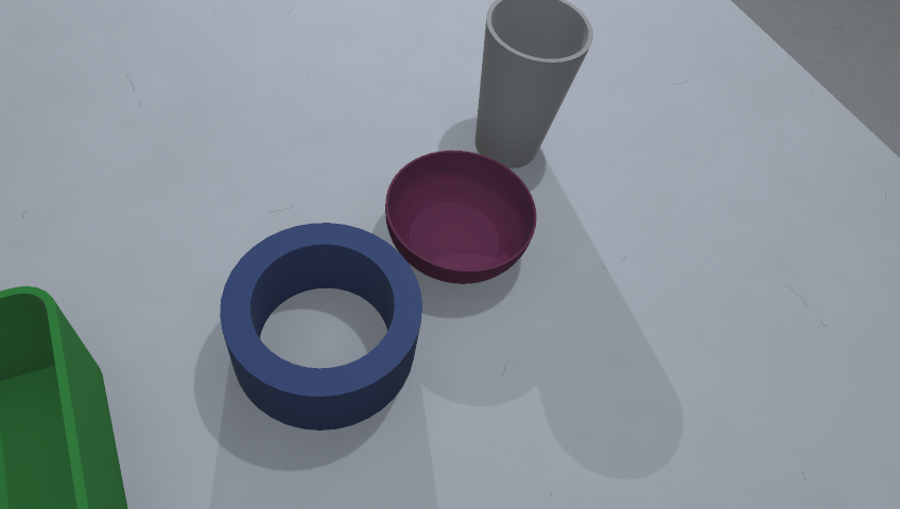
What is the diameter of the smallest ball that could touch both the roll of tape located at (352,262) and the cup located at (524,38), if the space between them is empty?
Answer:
127 mm.
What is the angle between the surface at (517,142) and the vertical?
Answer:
6°.
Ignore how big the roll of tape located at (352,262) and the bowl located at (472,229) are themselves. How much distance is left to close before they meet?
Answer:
12 mm.
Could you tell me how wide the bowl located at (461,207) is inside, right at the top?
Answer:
92 mm.
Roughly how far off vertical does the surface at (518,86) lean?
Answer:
5°.
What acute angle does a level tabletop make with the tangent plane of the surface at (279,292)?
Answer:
90°.
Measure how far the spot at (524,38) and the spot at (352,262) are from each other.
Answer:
199 mm.
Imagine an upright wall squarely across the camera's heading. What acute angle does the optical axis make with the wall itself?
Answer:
35°.
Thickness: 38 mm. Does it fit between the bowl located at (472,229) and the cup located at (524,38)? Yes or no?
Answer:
No.
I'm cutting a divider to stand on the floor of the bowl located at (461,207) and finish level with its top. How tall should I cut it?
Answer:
34 mm.
